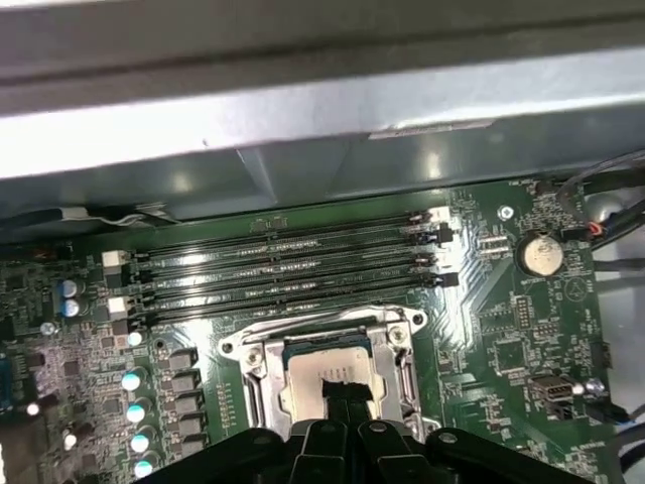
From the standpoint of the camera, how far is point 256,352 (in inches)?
7.44

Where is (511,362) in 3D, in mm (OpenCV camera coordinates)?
(98, 59, 203)

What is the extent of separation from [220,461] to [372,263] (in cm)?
12.3

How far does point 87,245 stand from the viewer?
192 millimetres

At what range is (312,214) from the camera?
197 millimetres

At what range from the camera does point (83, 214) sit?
153mm

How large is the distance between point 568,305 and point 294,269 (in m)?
0.143

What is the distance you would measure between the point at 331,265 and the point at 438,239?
52 millimetres

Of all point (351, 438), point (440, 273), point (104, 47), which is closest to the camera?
point (104, 47)

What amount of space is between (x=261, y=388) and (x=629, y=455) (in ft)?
0.660

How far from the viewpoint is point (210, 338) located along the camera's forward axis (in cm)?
19.5

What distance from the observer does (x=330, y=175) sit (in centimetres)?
13.5

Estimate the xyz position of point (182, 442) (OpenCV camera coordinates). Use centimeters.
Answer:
(-6.6, 9.3, 18.9)

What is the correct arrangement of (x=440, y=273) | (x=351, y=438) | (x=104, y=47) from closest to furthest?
(x=104, y=47) → (x=351, y=438) → (x=440, y=273)

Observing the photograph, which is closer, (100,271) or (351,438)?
(351,438)

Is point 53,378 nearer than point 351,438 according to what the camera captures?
No

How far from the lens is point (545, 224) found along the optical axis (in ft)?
0.671

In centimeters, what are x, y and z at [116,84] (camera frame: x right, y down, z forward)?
(-2.3, -1.9, 4.5)

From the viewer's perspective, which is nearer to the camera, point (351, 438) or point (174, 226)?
point (351, 438)

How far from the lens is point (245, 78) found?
0.152 feet

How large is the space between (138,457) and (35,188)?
0.142 metres

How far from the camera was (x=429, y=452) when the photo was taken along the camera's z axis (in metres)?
0.106

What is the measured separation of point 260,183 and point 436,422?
149mm
